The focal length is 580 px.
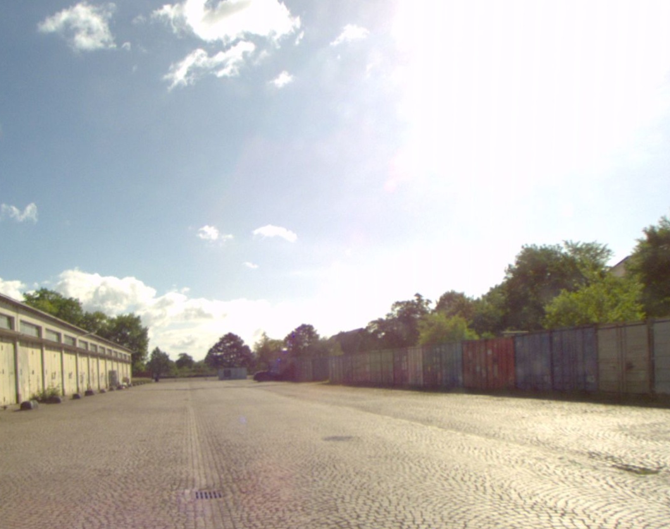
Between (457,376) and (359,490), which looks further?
(457,376)

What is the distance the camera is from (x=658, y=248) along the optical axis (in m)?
47.5

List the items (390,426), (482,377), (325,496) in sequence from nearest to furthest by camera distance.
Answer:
(325,496), (390,426), (482,377)

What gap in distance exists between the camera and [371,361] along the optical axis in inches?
1788

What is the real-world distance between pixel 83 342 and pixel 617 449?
48.2 metres

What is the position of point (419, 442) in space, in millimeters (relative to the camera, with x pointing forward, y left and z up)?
(12086, -1762, -3827)

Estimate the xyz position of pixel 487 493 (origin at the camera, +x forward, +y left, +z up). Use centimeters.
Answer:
(708, -188, -289)

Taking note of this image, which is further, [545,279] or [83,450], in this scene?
[545,279]

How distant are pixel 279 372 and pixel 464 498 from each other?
228ft

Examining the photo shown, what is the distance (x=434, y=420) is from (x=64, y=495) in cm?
1134

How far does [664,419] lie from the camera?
562 inches

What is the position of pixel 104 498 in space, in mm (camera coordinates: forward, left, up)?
(7251, 3239, -3225)

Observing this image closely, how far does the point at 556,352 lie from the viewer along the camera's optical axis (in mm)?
24147

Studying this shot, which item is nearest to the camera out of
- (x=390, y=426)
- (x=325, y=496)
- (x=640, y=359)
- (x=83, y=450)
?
(x=325, y=496)

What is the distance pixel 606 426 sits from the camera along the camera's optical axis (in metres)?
13.6

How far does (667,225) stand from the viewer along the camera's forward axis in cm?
4771

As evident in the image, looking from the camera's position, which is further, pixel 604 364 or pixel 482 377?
pixel 482 377

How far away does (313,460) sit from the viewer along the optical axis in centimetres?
984

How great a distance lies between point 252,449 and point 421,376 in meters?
26.1

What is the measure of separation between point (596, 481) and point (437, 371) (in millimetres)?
26661

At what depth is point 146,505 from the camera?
271 inches

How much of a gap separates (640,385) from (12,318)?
2936cm

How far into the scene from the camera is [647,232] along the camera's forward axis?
46836 millimetres
